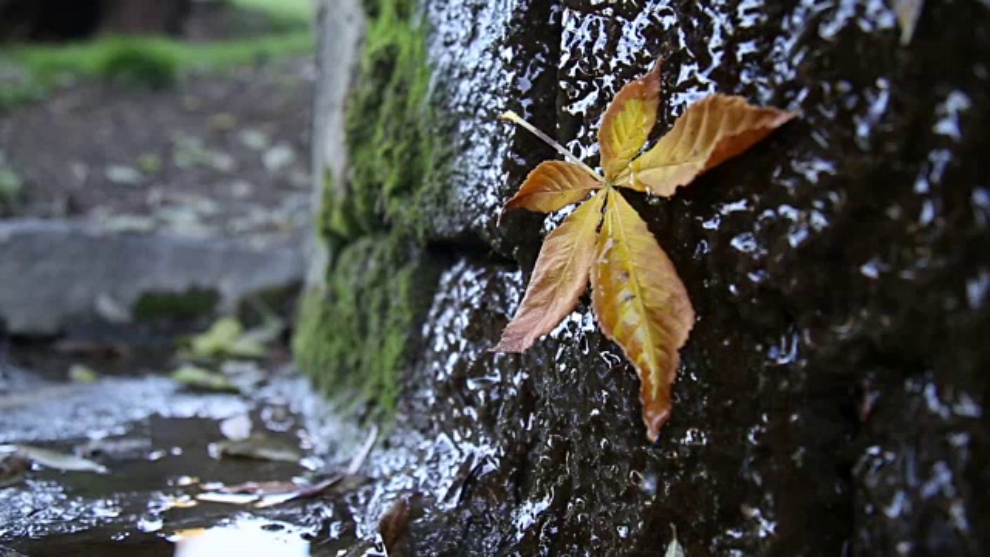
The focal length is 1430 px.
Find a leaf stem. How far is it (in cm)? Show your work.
Location: (551, 143)
Edge pixels: (506, 112), (604, 180)
Size in pixels = √((604 − 506)² + (180 − 112)²) = 119 px
Physical size ≈ 5.8 cm
Depth = focal length × physical size ÷ size in pixels = 1430 × 5.8 ÷ 119 = 69.7 cm
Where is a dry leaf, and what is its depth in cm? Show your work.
Location: (624, 235)
Edge pixels: (648, 433), (658, 62)
Size in pixels = √((658 − 648)² + (433 − 62)²) = 371 px
Physical size ≈ 15.9 cm
Depth = focal length × physical size ÷ size in pixels = 1430 × 15.9 ÷ 371 = 61.3 cm
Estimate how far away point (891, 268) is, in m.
0.55
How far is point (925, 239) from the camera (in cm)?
53.5
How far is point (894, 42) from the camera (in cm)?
54.0
